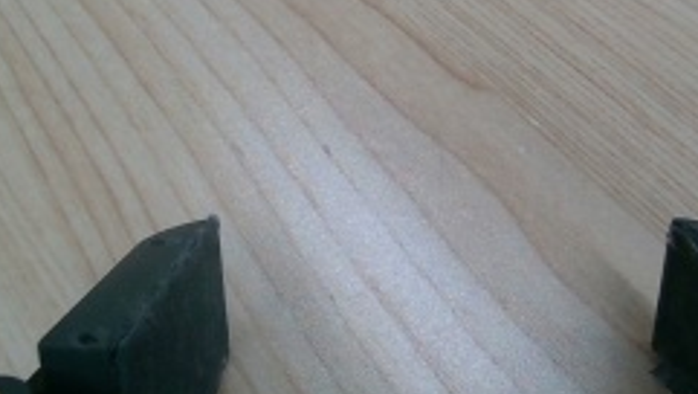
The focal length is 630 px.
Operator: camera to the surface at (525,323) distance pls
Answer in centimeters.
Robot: roughly 10.4 cm
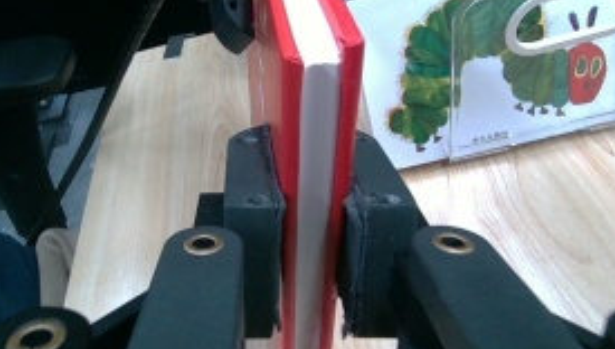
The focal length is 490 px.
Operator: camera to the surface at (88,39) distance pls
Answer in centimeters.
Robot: roughly 124.0 cm
